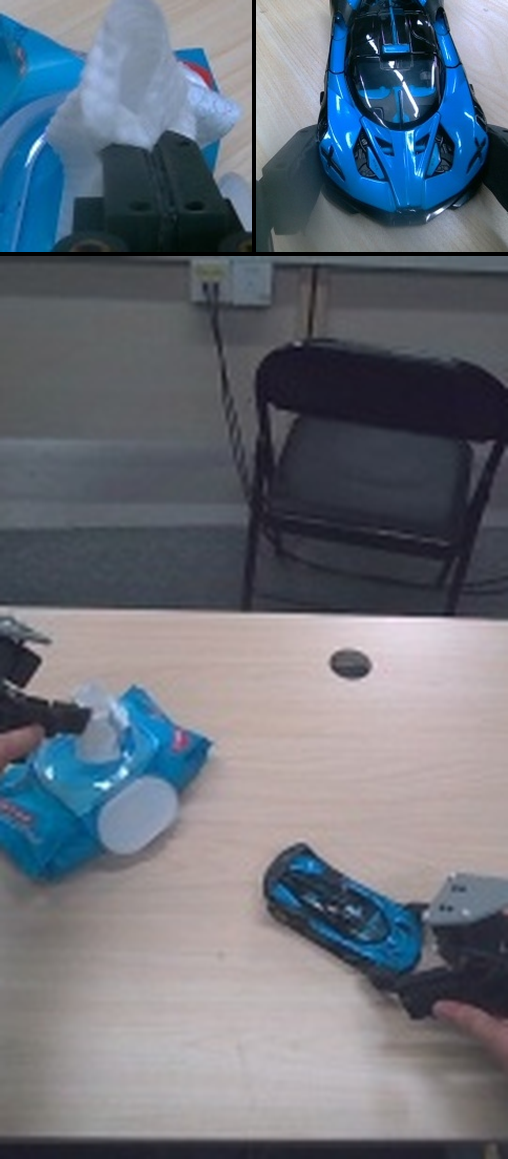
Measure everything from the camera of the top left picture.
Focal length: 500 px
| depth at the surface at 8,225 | 5.6 inches |
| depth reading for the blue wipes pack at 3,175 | 5.8 inches |
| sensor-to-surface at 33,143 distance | 6.0 inches |
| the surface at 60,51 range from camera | 7.2 inches |
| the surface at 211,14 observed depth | 12.4 inches |
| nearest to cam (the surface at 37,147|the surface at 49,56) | the surface at 37,147 |
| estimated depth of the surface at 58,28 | 11.3 inches |
